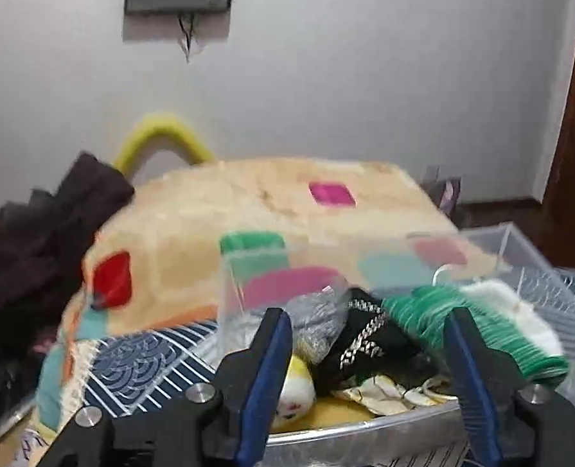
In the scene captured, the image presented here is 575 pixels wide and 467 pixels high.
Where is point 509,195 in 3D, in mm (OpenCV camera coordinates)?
(1339, -228, 2120)

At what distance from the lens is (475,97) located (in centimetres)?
173.2

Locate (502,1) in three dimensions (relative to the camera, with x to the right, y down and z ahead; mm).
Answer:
(1009, -1167, 1499)

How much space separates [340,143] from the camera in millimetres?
1688

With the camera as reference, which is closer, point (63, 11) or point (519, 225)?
point (63, 11)

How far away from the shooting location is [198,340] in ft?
1.062

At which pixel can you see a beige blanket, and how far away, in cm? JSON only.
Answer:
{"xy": [266, 202], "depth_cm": 75.5}

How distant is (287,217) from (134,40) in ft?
3.487

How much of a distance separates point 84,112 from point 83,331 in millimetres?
1148

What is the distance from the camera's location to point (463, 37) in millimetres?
1560

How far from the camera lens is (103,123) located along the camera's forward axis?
1.391 m

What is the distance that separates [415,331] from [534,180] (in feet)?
7.939

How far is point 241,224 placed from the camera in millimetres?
640

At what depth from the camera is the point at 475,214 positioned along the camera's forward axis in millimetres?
2053

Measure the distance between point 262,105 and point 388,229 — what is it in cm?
99.8

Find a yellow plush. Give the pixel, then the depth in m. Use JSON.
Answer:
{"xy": [295, 392], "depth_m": 0.205}

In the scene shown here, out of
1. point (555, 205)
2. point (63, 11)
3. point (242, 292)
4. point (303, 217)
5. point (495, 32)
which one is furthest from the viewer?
point (555, 205)

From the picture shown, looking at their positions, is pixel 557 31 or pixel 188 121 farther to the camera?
pixel 557 31

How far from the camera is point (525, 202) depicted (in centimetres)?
216.2

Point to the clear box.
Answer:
(380, 437)
